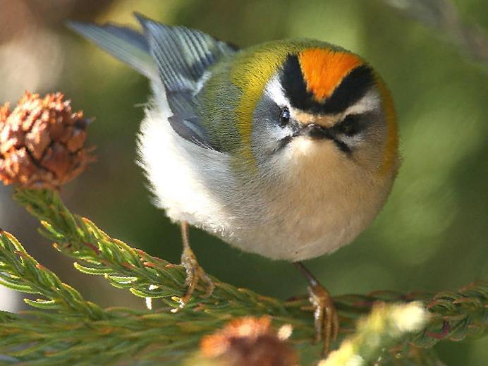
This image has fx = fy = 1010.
> What's the length of the vector from the small songbird near x=261, y=144 to the spot at x=484, y=295?
A. 9 cm B. 6 cm
B
> Which of the spot at x=271, y=305 and the small songbird near x=261, y=144 is at the greater distance from the camera?
A. the small songbird near x=261, y=144 B. the spot at x=271, y=305
A
> Quick one: depth of the spot at x=296, y=222?
A. 29 cm B. 10 cm C. 14 cm D. 20 cm
D
> What's the range from the camera to the spot at x=484, y=295?
A. 63 cm B. 9 cm C. 33 cm D. 17 cm
D
> The spot at x=371, y=158 is how far from the camera?
A. 49 cm B. 21 cm C. 13 cm D. 32 cm
B
> The spot at x=371, y=158 from the spot at x=296, y=222, distance in cm?
2 cm
